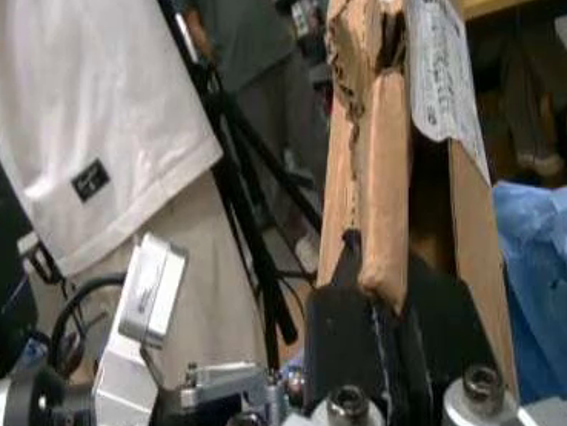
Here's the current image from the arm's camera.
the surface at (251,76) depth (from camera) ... 2.31 m
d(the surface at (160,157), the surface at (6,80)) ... 0.20 m
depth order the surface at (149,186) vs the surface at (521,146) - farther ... the surface at (521,146)
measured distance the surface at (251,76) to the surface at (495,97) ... 1.07 m
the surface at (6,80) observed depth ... 0.68 m
